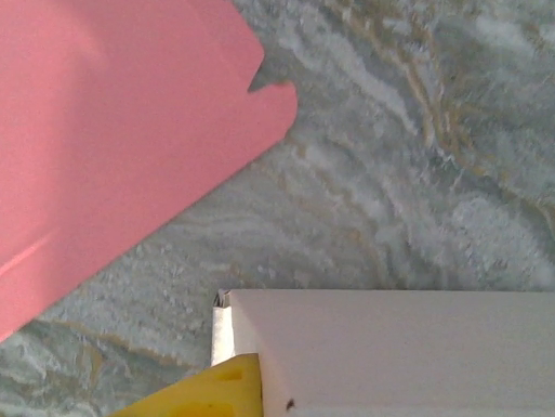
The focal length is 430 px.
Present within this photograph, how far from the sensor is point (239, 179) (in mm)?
211

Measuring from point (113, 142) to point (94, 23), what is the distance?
0.052 metres

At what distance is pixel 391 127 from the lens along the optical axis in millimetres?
227

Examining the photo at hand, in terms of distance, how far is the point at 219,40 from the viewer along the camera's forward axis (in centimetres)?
20.0

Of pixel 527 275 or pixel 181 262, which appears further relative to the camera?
pixel 527 275

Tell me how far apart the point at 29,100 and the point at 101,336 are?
11.1cm

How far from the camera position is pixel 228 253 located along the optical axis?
0.681ft

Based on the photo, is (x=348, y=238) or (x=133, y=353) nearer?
(x=133, y=353)

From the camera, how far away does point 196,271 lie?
0.204 metres

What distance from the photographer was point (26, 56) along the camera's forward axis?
179 mm

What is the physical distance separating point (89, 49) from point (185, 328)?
135mm

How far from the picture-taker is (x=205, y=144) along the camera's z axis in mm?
201

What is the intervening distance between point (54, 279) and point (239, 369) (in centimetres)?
14.5

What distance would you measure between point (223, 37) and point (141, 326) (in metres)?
0.143

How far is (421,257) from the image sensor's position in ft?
0.743

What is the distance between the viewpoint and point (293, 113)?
214 millimetres

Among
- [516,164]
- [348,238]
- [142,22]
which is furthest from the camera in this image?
[516,164]

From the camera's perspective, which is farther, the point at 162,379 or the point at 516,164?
the point at 516,164

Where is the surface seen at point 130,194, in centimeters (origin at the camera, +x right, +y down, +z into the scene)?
(-6.9, -0.6, 19.5)

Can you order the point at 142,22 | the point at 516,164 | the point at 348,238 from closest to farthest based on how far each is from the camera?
the point at 142,22, the point at 348,238, the point at 516,164

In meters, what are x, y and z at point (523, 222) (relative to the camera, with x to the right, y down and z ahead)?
(0.135, 0.008, 0.239)

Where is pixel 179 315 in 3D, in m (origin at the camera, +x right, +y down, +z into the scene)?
(-0.048, 0.052, 0.201)

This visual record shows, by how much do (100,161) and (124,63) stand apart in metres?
0.046
